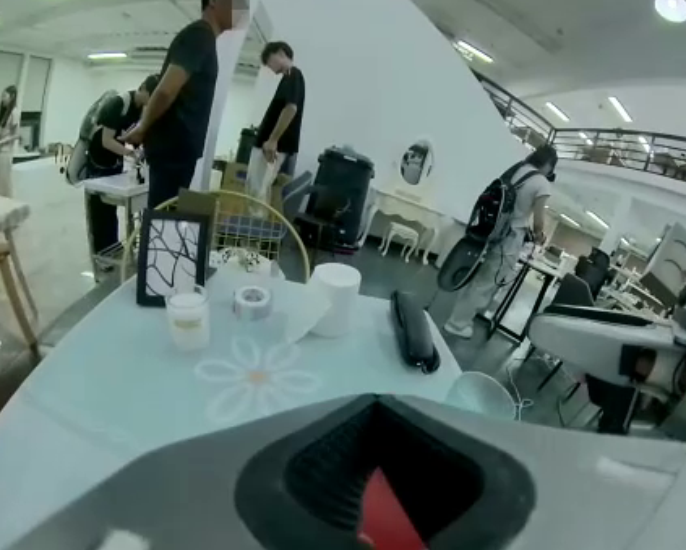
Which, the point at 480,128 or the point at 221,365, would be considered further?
the point at 480,128

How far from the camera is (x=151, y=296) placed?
34.5 centimetres

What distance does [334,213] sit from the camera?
7.424ft

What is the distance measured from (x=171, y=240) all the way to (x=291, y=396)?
303mm

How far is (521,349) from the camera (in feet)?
5.776

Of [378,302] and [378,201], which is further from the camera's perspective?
[378,201]

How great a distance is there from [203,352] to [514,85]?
580.9 centimetres

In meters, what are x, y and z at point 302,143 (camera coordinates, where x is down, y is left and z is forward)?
(-1.481, 0.481, 2.577)

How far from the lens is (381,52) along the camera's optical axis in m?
2.222

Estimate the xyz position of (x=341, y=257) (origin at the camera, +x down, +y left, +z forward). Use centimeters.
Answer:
(-18.1, 1.8, 247.4)

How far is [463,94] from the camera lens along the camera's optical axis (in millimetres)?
2418

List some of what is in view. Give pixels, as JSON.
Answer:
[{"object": "tray", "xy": [385, 515]}]

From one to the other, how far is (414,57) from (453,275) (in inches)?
105.39

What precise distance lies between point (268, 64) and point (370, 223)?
194.5cm

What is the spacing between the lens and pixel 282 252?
2.187 meters

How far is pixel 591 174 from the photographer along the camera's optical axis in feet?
8.839

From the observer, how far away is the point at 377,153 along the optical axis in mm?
2694

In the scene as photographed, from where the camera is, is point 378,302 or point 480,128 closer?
point 378,302
